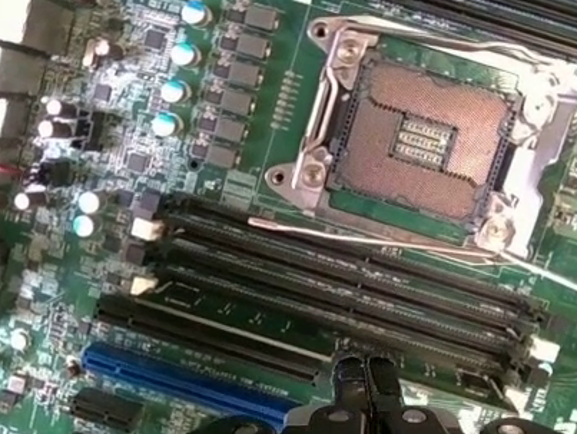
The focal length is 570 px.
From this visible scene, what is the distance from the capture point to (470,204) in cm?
20.2

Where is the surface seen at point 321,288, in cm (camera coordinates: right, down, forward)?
(1.3, 2.7, 21.5)

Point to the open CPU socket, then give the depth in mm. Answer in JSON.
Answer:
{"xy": [417, 145], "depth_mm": 204}

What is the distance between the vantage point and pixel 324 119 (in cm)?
20.4

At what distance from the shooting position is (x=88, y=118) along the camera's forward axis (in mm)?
209

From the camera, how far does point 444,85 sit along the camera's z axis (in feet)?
0.652

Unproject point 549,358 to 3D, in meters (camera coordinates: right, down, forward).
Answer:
(0.092, 0.050, 0.193)

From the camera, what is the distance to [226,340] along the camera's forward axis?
0.702ft

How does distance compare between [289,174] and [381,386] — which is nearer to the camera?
[381,386]

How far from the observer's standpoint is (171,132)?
0.679 feet

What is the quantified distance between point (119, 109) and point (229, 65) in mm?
46

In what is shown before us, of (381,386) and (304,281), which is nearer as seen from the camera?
(381,386)

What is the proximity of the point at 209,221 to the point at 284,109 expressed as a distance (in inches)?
1.98

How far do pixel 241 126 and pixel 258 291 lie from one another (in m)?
0.062

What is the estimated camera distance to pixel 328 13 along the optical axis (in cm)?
20.2

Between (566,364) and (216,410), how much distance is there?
135 millimetres

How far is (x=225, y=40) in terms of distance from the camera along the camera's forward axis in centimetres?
20.7
